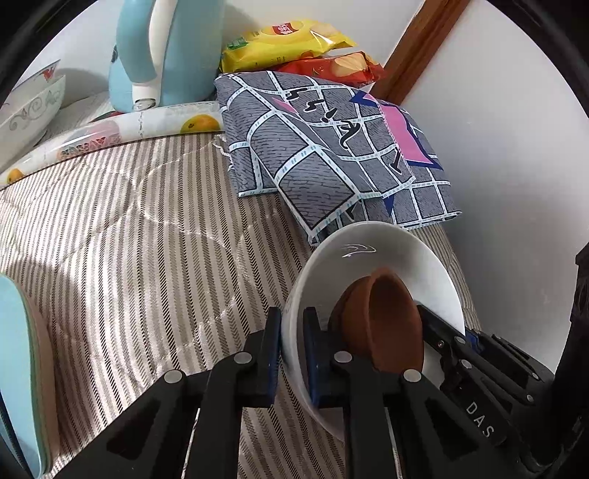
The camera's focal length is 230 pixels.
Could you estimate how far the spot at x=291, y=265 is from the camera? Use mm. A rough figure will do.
about 163 millimetres
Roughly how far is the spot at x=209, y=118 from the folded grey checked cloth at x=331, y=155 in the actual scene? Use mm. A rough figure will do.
about 131 millimetres
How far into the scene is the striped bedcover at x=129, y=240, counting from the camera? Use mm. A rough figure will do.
about 132 millimetres
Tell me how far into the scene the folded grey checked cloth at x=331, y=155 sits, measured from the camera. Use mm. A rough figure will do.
about 134 millimetres
